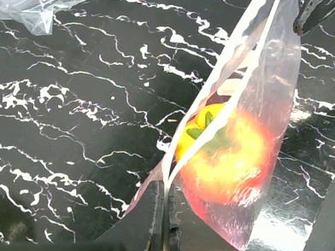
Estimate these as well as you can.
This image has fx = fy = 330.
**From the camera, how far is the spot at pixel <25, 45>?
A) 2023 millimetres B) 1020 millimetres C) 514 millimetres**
C)

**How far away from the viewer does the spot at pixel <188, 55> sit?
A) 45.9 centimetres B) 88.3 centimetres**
A)

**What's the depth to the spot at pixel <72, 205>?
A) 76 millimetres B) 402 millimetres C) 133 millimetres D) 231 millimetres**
B)

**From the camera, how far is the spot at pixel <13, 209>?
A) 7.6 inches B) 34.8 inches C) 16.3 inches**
C)

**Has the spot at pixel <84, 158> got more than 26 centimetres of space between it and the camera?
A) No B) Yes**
B)

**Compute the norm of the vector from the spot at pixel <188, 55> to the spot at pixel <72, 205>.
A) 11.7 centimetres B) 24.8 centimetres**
B)

